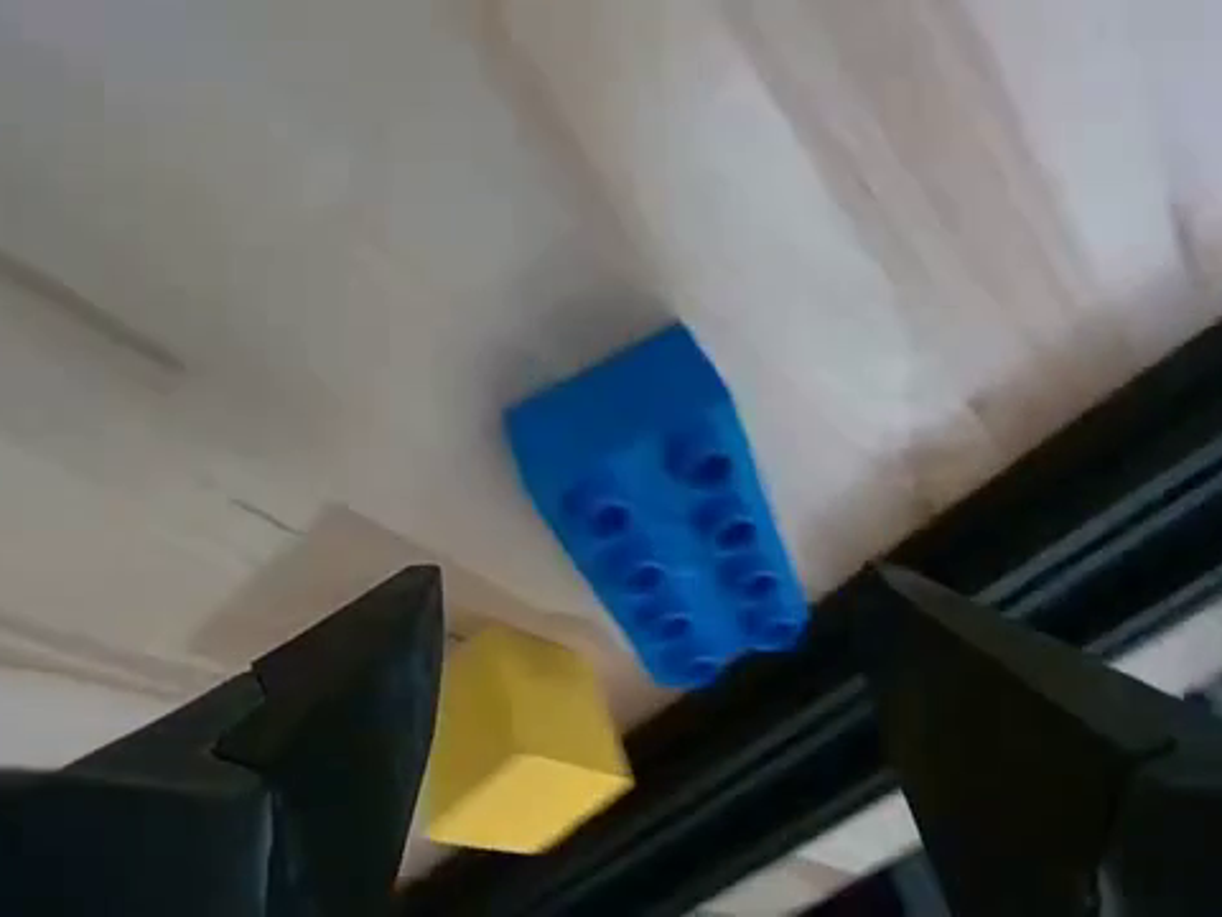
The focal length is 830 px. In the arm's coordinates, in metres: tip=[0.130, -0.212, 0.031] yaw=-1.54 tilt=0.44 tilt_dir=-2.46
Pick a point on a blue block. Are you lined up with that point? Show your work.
Blue block: pixel (668, 520)
Where the gripper would land: (605, 523)
Error right in the image ≈ 0.010 m
Error up in the image ≈ -0.003 m
Image right, in the arm's axes = (cos(yaw), sin(yaw)) = (cos(-1.54), sin(-1.54)) = (0.031, -1.000)
Image up, in the arm's axes = (-sin(yaw), cos(yaw)) = (1.000, 0.031)
Move = error right × image right + error up × image up = 0.010 × (0.031, -1.000) + (-0.003) × (1.000, 0.031) = (-0.003, -0.010) m
Target = tip + move = (0.130, -0.212) + (-0.003, -0.010) = (0.127, -0.222) m
Distance to move = √((-0.003)² + (-0.010)²) = 0.010 m
Lined up (within 0.02 m)? 0.010 < 0.02, so yes
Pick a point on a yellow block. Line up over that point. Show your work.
Yellow block: pixel (520, 747)
Where the gripper would land: (605, 523)
Error right in the image ≈ -0.015 m
Error up in the image ≈ -0.048 m
Image right, in the arm's axes = (cos(yaw), sin(yaw)) = (cos(-1.54), sin(-1.54)) = (0.031, -1.000)
Image up, in the arm's axes = (-sin(yaw), cos(yaw)) = (1.000, 0.031)
Move = error right × image right + error up × image up = -0.015 × (0.031, -1.000) + (-0.048) × (1.000, 0.031) = (-0.048, 0.014) m
Target = tip + move = (0.130, -0.212) + (-0.048, 0.014) = (0.082, -0.198) m
Distance to move = √((-0.048)² + 0.014²) = 0.050 m
Lined up already (within 0.02 m)? 0.050 ≥ 0.02, so no
